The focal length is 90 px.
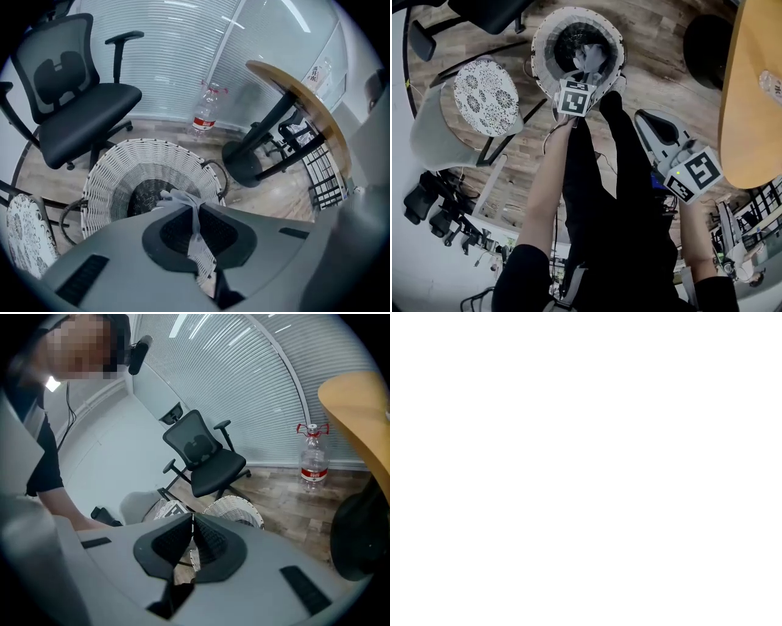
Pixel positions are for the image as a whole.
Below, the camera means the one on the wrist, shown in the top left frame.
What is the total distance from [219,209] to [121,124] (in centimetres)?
89.2

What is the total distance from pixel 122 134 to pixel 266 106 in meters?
1.648

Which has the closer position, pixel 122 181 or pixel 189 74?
pixel 122 181

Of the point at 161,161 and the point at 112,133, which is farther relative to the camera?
the point at 112,133

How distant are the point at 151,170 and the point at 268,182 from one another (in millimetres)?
1209

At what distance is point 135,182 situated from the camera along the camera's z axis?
40.3cm

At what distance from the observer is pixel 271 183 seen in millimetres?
911

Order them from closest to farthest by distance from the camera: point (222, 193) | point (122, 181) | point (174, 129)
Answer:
point (222, 193) < point (122, 181) < point (174, 129)

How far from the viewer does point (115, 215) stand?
0.825 ft

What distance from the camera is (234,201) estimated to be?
67.9 cm

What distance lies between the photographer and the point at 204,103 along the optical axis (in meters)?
0.666

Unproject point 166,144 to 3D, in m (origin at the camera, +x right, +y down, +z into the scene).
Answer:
(-0.093, -0.042, 0.297)

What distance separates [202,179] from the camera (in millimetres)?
320

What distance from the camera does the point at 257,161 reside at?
1.007 meters

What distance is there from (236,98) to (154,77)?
824 mm

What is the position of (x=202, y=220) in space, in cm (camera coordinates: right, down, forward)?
(0.9, 7.4, 9.6)

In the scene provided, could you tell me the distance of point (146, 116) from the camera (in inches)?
33.76

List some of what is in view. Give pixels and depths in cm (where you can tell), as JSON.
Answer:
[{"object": "basket", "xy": [115, 182], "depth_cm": 26.7}, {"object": "black office chair", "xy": [73, 92]}, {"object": "cloth", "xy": [195, 234]}, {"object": "water bottle", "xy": [206, 113]}]
